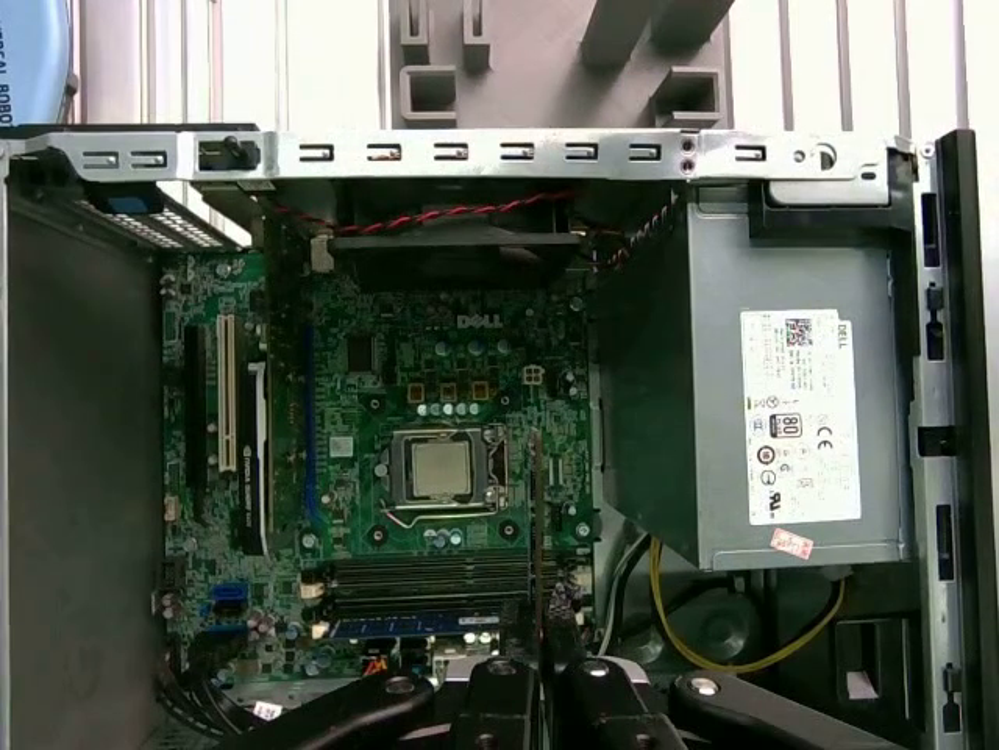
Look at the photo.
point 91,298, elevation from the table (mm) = 71
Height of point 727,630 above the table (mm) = 0
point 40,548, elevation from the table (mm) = 109
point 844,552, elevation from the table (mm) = 151
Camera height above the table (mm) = 370
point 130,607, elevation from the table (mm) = 42
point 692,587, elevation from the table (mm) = 0
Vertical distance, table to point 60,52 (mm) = 33
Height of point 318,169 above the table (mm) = 168
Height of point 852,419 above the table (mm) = 152
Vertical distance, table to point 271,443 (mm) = 82
